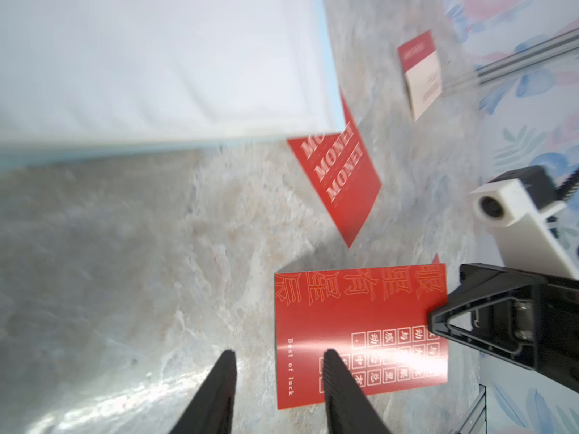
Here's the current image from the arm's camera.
How far is the spot at column 11, row 233 from where the picture was taken?

9.1 cm

Which lies at the greater depth: the spot at column 191, row 166 or the spot at column 330, row 84?

the spot at column 330, row 84

Let me know whether the spot at column 226, row 64 is farther from the camera than 20 cm. (yes/no)

no

Tell me the distance from the viewpoint to the spot at column 139, row 54.

12.0 cm

When you look at this picture and think about how far things are from the camera, which would you say is nearer, the spot at column 42, row 299 or the spot at column 201, row 191?

the spot at column 42, row 299

Let me check the distance from the spot at column 191, row 166 to the spot at column 42, row 299.

8.6 cm

From the spot at column 139, row 54, how far is the spot at column 11, row 233?

9.4 cm

How far apart are the spot at column 330, row 84 and the spot at column 226, row 64 in real space, point to point?

10.7 cm

